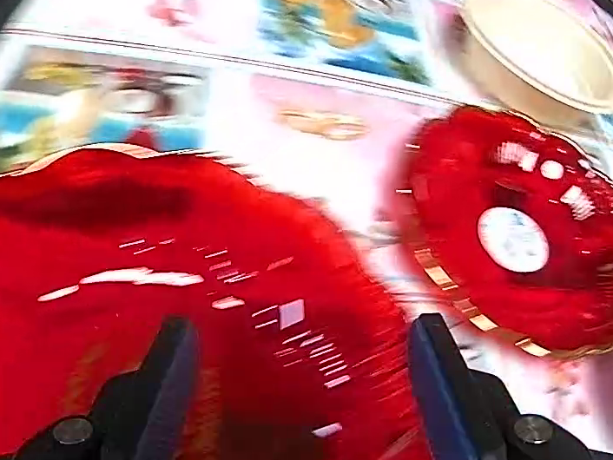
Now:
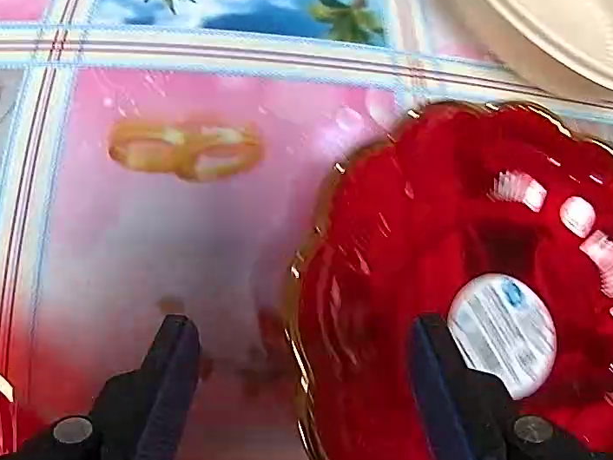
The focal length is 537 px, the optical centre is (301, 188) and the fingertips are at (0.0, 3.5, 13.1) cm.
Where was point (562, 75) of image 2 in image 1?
[539, 103]
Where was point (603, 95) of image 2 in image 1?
[567, 119]
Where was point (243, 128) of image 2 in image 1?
[355, 117]
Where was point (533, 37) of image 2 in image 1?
[522, 76]
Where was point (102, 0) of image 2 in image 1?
[258, 40]
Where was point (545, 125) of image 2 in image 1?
[532, 127]
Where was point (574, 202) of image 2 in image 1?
[551, 170]
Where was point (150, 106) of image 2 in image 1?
[298, 99]
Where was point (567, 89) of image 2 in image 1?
[543, 116]
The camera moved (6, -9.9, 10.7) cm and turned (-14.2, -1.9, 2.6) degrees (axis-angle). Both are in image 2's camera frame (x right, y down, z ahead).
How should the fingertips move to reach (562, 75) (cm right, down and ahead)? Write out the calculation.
Same point in image 1: (539, 103)
Lens distortion: noticeable, but triangulation still works here
With the camera's turn undone = (539, 103) rotated by (14.2, 1.9, -2.6) degrees = (573, -57)
Parallax in y = -57 - 75 = -132 px
Pixels from centre = -57 - 188 = -245 px
Depth = (focal length × move down - pixels from centre × move ahead) / parallax = (537 × (-9.9) - (-245) × 10.7) / (-132) = (-5316.3 - (-2621.5)) / (-132) = -2694.8 / (-132) = 20.4 cm
Right of the camera ≈ 11.0 cm
Down from the camera ≈ -4.8 cm
Offset = (right, down, depth) - fingertips = (11.0, -4.8, 20.4) - (0.0, 3.5, 13.1) = (11.0, -8.3, 7.3) cm
If I closed now, would that point be between the fingertips? no
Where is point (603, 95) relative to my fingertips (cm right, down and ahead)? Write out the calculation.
Same point in image 1: (567, 119)
Lens distortion: noticeable, but triangulation still works here
With the camera's turn undone = (567, 119) rotated by (14.2, 1.9, -2.6) degrees = (602, -40)
Parallax in y = -40 - 95 = -135 px
Pixels from centre = -40 - 188 = -228 px
Depth = (focal length × move down - pixels from centre × move ahead) / parallax = (537 × (-9.9) - (-228) × 10.7) / (-135) = (-5316.3 - (-2439.6)) / (-135) = -2876.7 / (-135) = 21.3 cm
Right of the camera ≈ 13.7 cm
Down from the camera ≈ -4.2 cm
Offset = (right, down, depth) - fingertips = (13.7, -4.2, 21.3) - (0.0, 3.5, 13.1) = (13.7, -7.7, 8.2) cm
If I closed now, would that point be between the fingertips? no
